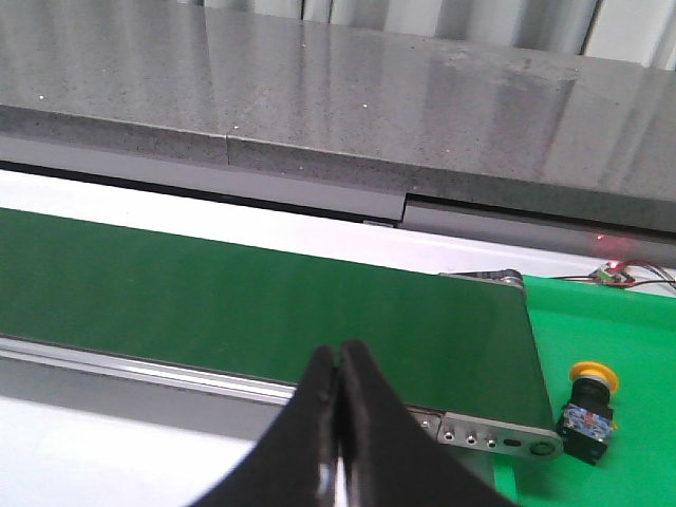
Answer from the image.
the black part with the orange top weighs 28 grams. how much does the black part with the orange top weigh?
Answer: it weighs 28 grams.
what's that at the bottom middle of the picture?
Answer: it's a blurry dark pointed shape, probably part of the gripper.
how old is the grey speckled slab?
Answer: the photo can't show how old it is.
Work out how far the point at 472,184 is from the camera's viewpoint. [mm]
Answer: 596
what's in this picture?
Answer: a dark green belt-like surface in a metal frame sits in front of a speckled grey slab, with a small black and orange part and some wires on a bright green surface to the right, and a blurry dark gripper at the bottom.
